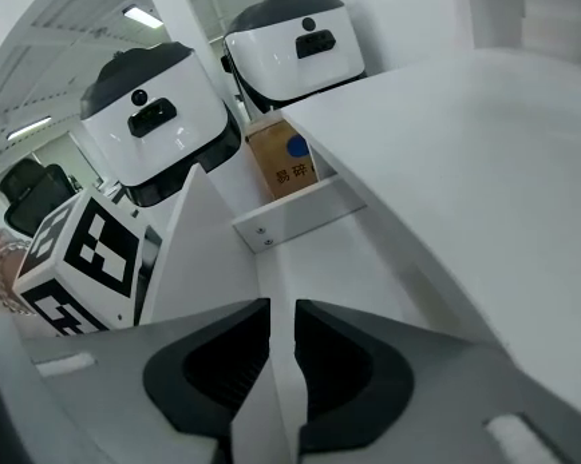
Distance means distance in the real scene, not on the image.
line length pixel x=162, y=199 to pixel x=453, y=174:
81.8 centimetres
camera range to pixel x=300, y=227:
34.3 centimetres
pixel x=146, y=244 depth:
14.5 centimetres
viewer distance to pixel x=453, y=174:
7.7 centimetres
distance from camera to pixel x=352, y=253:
29.6 centimetres
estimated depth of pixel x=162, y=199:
67.1 centimetres
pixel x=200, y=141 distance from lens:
62.7 centimetres
